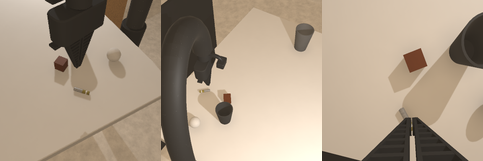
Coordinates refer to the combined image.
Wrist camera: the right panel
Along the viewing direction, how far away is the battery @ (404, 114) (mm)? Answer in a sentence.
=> The battery @ (404, 114) sits 211 mm from the camera.
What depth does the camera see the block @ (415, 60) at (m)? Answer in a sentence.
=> In camera coordinates, the block @ (415, 60) has a depth of 0.182 m.
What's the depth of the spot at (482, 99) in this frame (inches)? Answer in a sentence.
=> In this image, the depth of the spot at (482, 99) is roughly 8.1 in.
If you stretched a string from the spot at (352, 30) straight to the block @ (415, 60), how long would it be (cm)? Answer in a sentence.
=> distance from the spot at (352, 30) to the block @ (415, 60) is roughly 12.7 cm
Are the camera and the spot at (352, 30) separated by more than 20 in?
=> No
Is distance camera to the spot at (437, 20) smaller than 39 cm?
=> Yes
